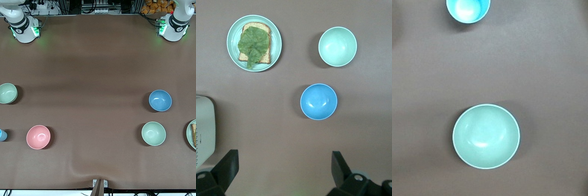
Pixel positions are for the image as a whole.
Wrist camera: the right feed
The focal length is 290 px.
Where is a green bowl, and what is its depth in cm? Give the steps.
Position in the image: (486, 135)
Endpoints: (452, 136), (519, 136)
Apparent size = 519 − 452 = 67 px
Actual size ≈ 13.9 cm
Depth = focal length × actual size / apparent size = 290 × 13.9 / 67 = 60.2 cm
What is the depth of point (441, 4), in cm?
57.4
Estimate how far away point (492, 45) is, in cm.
59.1
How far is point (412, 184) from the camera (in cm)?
65.1
